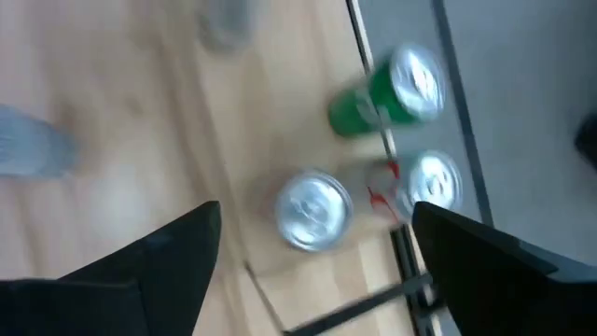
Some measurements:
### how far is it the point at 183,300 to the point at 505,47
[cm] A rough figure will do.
Straight line: 211 cm.

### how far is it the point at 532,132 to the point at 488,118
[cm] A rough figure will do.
Straight line: 33 cm.

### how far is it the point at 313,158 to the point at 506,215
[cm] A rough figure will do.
Straight line: 166 cm.

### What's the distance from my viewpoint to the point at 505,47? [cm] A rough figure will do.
167 cm or so.

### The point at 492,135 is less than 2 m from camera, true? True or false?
true

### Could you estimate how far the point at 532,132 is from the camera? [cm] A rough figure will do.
I'd estimate 169 cm.

